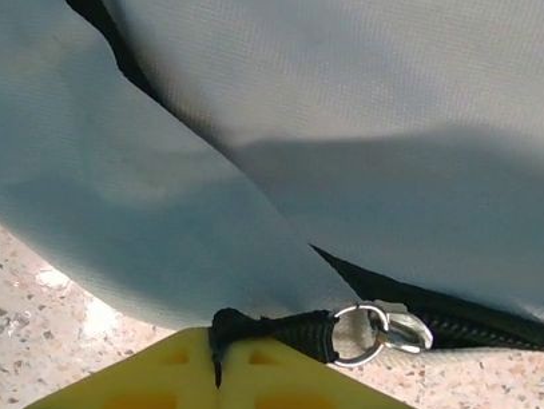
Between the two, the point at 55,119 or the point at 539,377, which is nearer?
the point at 55,119

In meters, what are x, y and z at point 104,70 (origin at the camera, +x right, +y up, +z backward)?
(-0.041, 0.033, -0.123)

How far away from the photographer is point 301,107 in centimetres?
13.9

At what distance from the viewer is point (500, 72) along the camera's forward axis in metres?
0.147

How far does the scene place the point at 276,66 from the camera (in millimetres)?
133

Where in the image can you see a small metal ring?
[361,333]

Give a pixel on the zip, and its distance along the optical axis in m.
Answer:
(104, 23), 0.123 m

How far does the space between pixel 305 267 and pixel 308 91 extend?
1.84 inches

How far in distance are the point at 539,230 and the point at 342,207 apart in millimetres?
61

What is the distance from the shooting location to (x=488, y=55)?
0.145 m

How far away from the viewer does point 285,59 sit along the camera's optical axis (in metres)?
0.133

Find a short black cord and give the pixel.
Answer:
[272, 330]

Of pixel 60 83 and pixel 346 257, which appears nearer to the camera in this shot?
pixel 60 83

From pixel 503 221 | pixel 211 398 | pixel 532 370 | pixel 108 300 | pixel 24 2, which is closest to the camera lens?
pixel 211 398

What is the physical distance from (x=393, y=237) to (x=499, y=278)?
0.118 feet

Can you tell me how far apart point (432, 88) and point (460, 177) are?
2.8cm

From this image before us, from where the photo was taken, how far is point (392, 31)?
13.7 centimetres

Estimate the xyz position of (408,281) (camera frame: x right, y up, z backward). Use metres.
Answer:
(0.039, -0.022, -0.158)

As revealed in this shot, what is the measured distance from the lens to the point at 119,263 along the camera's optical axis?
133mm

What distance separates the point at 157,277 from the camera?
0.135 m
